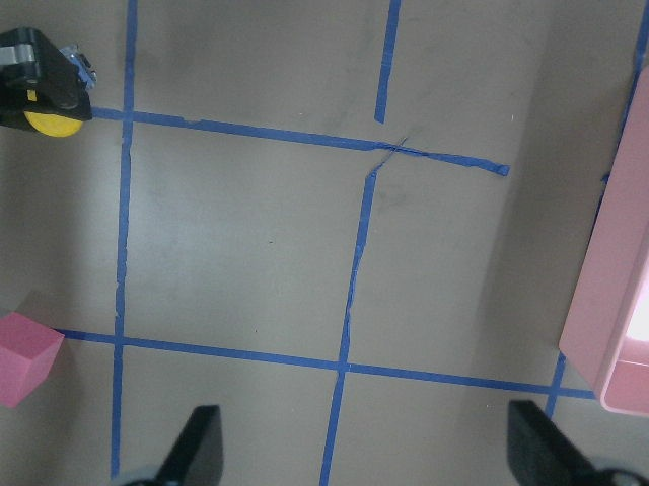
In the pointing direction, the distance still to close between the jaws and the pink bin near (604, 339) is 26.2 centimetres.
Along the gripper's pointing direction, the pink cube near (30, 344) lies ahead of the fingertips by 31.0 centimetres.
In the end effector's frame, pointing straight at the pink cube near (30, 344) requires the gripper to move down.
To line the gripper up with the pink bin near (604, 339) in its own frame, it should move 23.9 centimetres right and 5.9 centimetres down.
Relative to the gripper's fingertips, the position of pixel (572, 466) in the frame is lower.
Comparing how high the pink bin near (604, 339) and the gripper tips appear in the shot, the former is higher.
